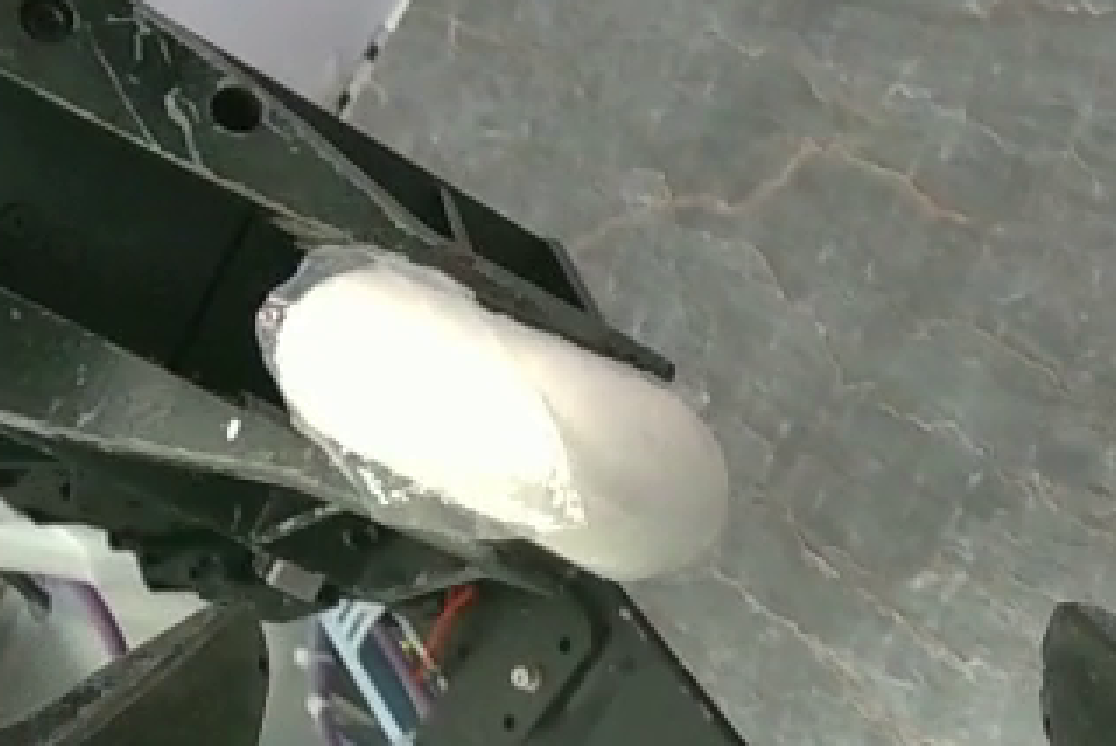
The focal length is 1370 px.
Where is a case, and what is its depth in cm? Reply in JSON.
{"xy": [495, 429], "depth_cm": 16.7}
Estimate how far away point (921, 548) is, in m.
0.438
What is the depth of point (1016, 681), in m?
0.409
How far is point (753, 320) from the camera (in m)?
0.502
